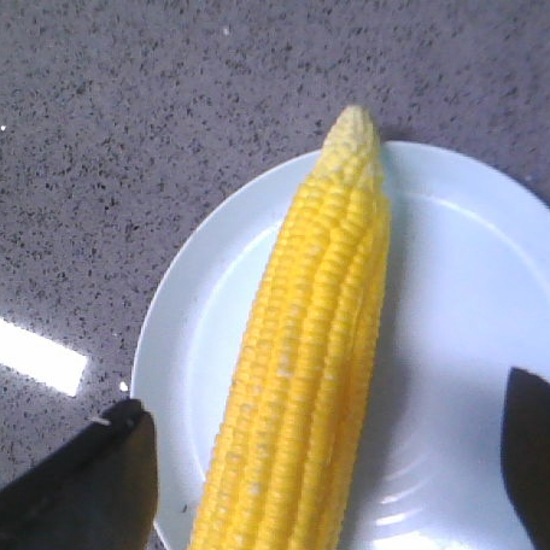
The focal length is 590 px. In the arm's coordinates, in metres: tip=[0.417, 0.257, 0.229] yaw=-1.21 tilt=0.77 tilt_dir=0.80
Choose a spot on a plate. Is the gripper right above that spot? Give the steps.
Plate: at (495, 290)
Going straight down, the gripper lands at: (451, 452)
Offset right in the image ≈ 0.022 m
Offset up in the image ≈ 0.055 m
Image right, in the arm's axes = (cos(yaw), sin(yaw)) = (cos(-1.21), sin(-1.21)) = (0.353, -0.936)
Image up, in the arm's axes = (-sin(yaw), cos(yaw)) = (0.936, 0.353)
Move = offset right × image right + offset up × image up = 0.022 × (0.353, -0.936) + 0.055 × (0.936, 0.353) = (0.059, -0.001) m
Target = tip + move = (0.417, 0.257) + (0.059, -0.001) = (0.476, 0.256) m
Length of the move = √(0.059² + (-0.001)²) = 0.059 m
Lined up (within 0.02 m)? 0.059 ≥ 0.02, so no
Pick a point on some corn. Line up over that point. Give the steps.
Corn: at (271, 507)
Going straight down, the gripper lands at: (451, 452)
Offset right in the image ≈ -0.046 m
Offset up in the image ≈ -0.016 m
Image right, in the arm's axes = (cos(yaw), sin(yaw)) = (cos(-1.21), sin(-1.21)) = (0.353, -0.936)
Image up, in the arm's axes = (-sin(yaw), cos(yaw)) = (0.936, 0.353)
Move = offset right × image right + offset up × image up = -0.046 × (0.353, -0.936) + (-0.016) × (0.936, 0.353) = (-0.031, 0.037) m
Target = tip + move = (0.417, 0.257) + (-0.031, 0.037) = (0.386, 0.294) m
Length of the move = √((-0.031)² + 0.037²) = 0.048 m
Lined up before moving (within 0.02 m)? 0.048 ≥ 0.02, so no
